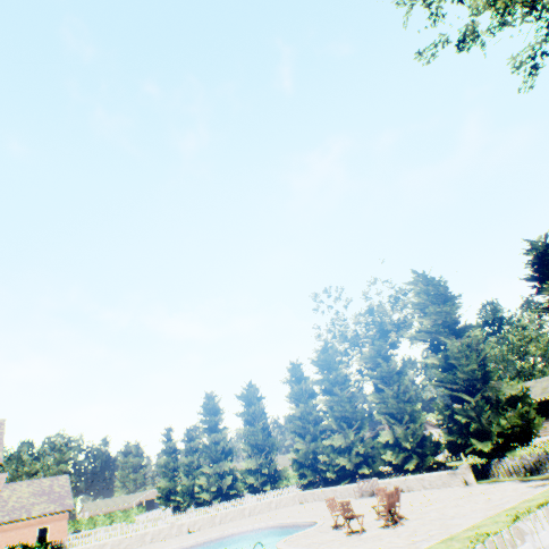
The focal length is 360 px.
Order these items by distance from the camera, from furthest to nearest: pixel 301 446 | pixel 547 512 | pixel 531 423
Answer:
1. pixel 301 446
2. pixel 531 423
3. pixel 547 512

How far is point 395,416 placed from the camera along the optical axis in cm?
2660

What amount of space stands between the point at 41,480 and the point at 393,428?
46608 mm

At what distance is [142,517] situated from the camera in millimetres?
61984

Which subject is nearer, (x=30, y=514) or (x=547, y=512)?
(x=547, y=512)

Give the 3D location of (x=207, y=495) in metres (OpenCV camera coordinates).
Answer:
(-7.87, 25.61, 40.30)

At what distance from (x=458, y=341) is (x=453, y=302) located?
9.76 feet

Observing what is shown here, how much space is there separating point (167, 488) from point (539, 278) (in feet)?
173

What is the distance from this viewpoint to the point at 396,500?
14159 mm

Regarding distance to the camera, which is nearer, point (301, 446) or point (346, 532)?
point (346, 532)

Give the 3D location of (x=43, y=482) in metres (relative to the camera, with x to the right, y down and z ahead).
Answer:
(-30.47, 27.54, 44.79)

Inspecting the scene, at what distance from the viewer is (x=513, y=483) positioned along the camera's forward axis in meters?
17.3

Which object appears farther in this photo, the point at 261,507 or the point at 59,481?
the point at 59,481

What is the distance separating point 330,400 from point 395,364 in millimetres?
5897

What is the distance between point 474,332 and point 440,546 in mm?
17760

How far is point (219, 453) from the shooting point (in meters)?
43.0

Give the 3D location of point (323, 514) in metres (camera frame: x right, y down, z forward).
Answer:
(2.69, 13.35, 19.64)

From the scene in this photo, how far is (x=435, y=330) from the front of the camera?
24949 millimetres

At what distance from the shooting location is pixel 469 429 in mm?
22247

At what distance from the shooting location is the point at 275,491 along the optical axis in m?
35.3

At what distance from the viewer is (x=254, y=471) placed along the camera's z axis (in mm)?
35143

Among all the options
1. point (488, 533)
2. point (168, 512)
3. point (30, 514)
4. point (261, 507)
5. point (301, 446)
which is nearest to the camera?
point (488, 533)

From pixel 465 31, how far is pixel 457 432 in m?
20.8
